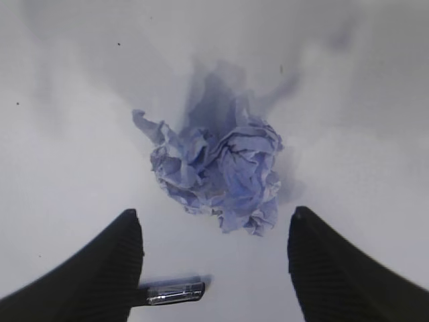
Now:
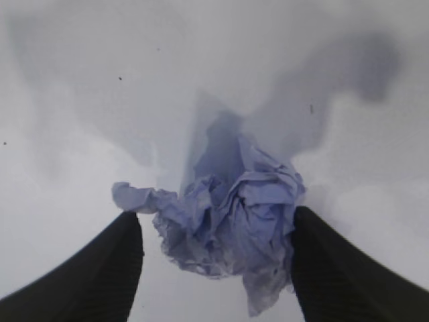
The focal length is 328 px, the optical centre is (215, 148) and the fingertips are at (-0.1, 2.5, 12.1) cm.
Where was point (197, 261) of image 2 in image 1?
[187, 187]
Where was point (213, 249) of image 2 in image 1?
[203, 178]
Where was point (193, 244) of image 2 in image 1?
[187, 172]
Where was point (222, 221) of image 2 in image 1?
[210, 163]
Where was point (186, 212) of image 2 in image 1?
[185, 147]
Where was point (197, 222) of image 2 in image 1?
[194, 154]
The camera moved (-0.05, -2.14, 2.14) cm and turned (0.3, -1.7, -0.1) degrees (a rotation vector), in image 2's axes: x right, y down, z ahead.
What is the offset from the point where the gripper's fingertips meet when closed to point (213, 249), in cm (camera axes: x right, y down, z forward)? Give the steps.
Match in image 1: (203, 178)
Lens distortion: small
With the camera's turn undone = (203, 178) rotated by (-0.3, 1.7, 0.1) degrees = (213, 180)
Disparity in y = 180 − 249 = -69 px
Pixels from centre = 180 − 148 = 32 px
Depth = (focal length × move down − pixels from centre × move ahead) ÷ disparity = (328 × (-2.14) − 32 × 2.14) ÷ (-69) = (-701.92 − 68.48) ÷ (-69) = -770.4 ÷ (-69) = 11.2 cm
Right of the camera = (x − centre x) × depth ÷ focal length = (213 − 215) × 11.2 ÷ 328 = -0.1 cm
Down from the camera = (y − centre y) × depth ÷ focal length = (249 − 148) × 11.2 ÷ 328 = 3.4 cm
From the fingertips = (right, down, depth) − fingertips = (-0.1, 3.4, 11.2) − (-0.1, 2.5, 12.1) = (0.0, 0.9, -0.9) cm
Is that point where the fingertips would close? yes
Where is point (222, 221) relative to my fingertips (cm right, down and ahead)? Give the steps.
Match in image 1: (210, 163)
Lens distortion: small
With the camera's turn undone = (210, 163) rotated by (-0.3, 1.7, 0.1) degrees = (220, 165)
Disparity in y = 165 − 221 = -56 px
Pixels from centre = 165 − 148 = 17 px
Depth = (focal length × move down − pixels from centre × move ahead) ÷ disparity = (328 × (-2.14) − 17 × 2.14) ÷ (-56) = (-701.92 − 36.38) ÷ (-56) = -738.3 ÷ (-56) = 13.2 cm
Right of the camera = (x − centre x) × depth ÷ focal length = (222 − 215) × 13.2 ÷ 328 = 0.3 cm
Down from the camera = (y − centre y) × depth ÷ focal length = (221 − 148) × 13.2 ÷ 328 = 2.9 cm
From the fingertips = (right, down, depth) − fingertips = (0.3, 2.9, 13.2) − (-0.1, 2.5, 12.1) = (0.4, 0.4, 1.1) cm
Is that point where the fingertips would close? maybe
